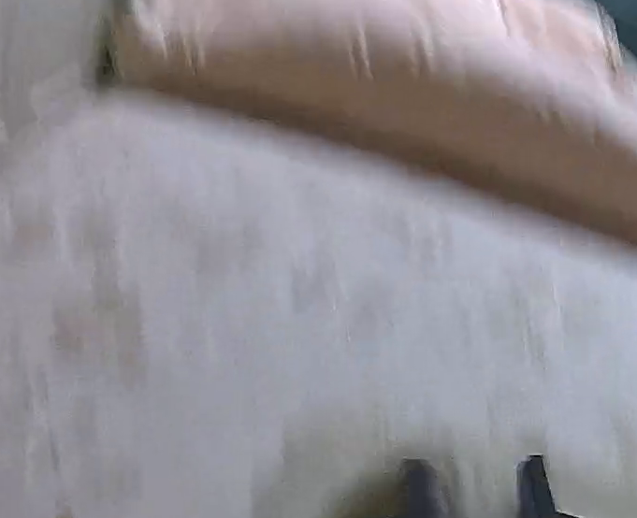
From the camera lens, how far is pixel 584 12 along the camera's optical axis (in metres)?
1.209

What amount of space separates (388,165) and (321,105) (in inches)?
5.21

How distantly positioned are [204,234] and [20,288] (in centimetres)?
19.8

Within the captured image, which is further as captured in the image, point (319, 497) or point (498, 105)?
point (498, 105)

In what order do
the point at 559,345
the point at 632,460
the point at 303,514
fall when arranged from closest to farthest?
1. the point at 303,514
2. the point at 632,460
3. the point at 559,345

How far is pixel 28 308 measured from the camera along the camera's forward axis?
0.449 metres

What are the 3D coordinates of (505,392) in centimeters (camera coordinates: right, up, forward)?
(17.0, -12.2, 50.1)

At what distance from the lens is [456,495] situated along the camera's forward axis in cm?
39.7

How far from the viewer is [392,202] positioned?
29.15 inches

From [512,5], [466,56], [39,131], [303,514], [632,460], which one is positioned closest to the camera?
[303,514]

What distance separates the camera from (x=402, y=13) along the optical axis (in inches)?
32.72

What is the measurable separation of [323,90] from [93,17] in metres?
1.137

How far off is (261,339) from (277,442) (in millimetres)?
105

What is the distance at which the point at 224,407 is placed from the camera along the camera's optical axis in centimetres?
42.2

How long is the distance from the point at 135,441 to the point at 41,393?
8.4 centimetres

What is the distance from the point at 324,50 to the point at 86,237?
443mm

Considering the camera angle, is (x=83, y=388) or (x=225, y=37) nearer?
(x=83, y=388)

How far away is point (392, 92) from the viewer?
80.5cm

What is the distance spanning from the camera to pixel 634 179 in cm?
76.3

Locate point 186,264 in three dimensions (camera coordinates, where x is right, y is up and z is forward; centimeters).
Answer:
(-12.6, -0.3, 54.4)

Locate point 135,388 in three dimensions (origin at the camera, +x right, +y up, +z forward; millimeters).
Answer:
(-141, -91, 415)

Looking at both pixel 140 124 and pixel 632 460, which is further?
pixel 140 124

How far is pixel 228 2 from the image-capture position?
83.1 centimetres
